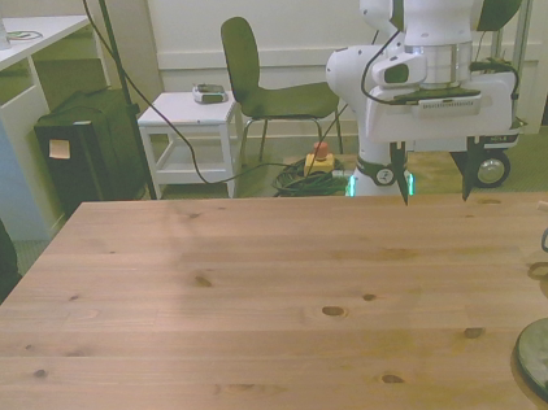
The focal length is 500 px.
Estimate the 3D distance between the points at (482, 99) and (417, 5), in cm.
15.2
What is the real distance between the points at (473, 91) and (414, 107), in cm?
7.8
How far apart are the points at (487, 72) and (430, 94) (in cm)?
8.5
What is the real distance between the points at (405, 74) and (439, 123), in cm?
8.7
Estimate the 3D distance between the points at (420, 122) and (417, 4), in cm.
14.9
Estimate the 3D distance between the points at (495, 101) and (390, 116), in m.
0.14
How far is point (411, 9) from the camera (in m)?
0.63
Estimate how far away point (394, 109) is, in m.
0.69
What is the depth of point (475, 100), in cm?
67.8
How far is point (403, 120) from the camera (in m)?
0.69
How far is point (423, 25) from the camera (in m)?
0.62
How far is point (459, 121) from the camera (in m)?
0.69
